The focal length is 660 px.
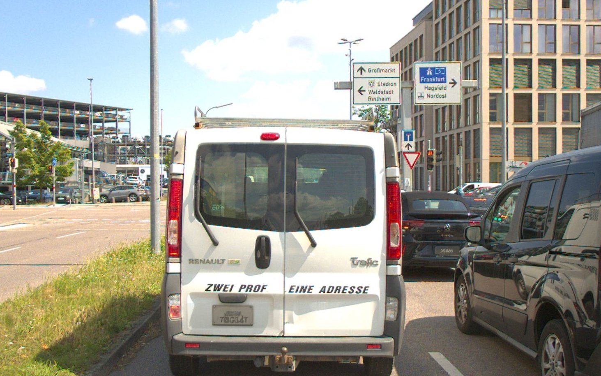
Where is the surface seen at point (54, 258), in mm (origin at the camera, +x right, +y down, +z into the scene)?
(-5546, 1512, 14874)

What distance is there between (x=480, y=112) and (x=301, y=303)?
69.8 m

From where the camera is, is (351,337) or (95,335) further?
(95,335)

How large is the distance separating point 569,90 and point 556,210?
239ft

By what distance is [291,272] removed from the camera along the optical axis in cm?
487

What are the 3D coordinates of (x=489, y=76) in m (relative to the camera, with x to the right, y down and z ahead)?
(20.25, -11.39, 71.33)

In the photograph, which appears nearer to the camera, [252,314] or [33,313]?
[252,314]

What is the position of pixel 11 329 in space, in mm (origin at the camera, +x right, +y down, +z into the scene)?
(-2862, 1329, 6521)

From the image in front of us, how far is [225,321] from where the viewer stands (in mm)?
4805

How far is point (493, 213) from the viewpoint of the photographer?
6849 millimetres

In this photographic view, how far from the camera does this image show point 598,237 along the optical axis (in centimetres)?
488

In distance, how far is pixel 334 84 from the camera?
28.6m

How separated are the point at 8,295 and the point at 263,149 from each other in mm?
6177

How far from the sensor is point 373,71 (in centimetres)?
2855

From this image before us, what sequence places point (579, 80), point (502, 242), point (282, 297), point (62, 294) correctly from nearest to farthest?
point (282, 297)
point (502, 242)
point (62, 294)
point (579, 80)

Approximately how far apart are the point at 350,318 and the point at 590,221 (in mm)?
1768

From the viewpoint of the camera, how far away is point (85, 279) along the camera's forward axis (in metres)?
9.61

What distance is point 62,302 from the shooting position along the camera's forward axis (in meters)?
7.81

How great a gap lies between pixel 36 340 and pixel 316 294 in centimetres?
268

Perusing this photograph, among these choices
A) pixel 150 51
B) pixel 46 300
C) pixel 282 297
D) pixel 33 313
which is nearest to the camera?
pixel 282 297

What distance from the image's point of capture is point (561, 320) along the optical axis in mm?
4899

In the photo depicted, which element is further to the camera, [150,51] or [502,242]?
[150,51]

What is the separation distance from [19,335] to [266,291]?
292 centimetres
